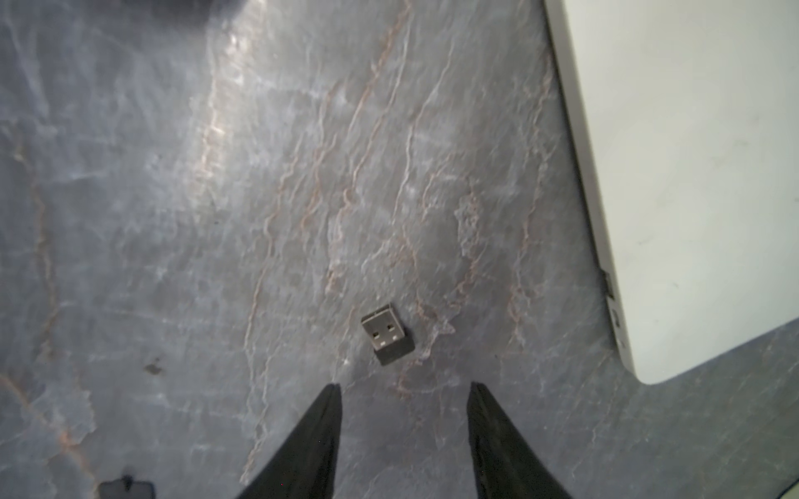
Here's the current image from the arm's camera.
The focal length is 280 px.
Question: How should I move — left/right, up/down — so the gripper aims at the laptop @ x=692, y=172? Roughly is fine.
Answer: right: 89 millimetres, up: 67 millimetres

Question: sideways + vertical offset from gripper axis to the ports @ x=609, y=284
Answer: right: 78 millimetres, up: 27 millimetres

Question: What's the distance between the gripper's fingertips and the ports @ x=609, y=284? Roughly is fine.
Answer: 86 millimetres

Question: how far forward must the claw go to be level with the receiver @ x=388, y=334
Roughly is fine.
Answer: 18 millimetres

